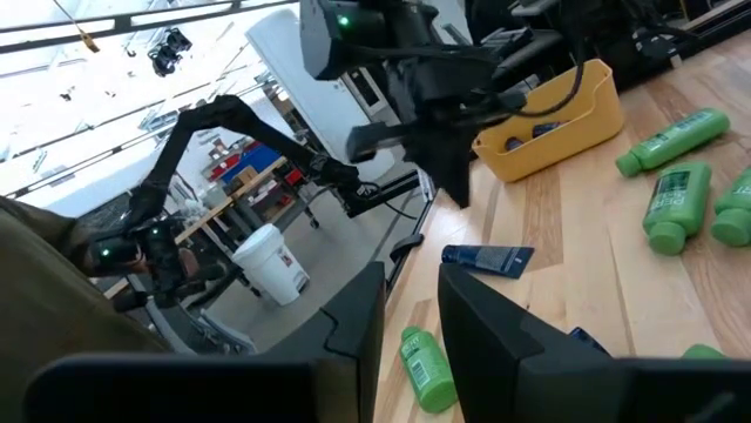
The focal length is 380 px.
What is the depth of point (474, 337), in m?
0.077
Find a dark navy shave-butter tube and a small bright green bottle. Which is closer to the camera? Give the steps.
Dark navy shave-butter tube: pixel (501, 260), depth ≈ 41.4 cm
Small bright green bottle: pixel (424, 360), depth ≈ 33.5 cm
Compare the depths: 33.5 < 41.4
Answer: small bright green bottle
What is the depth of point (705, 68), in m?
0.515
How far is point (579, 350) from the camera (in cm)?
6.1
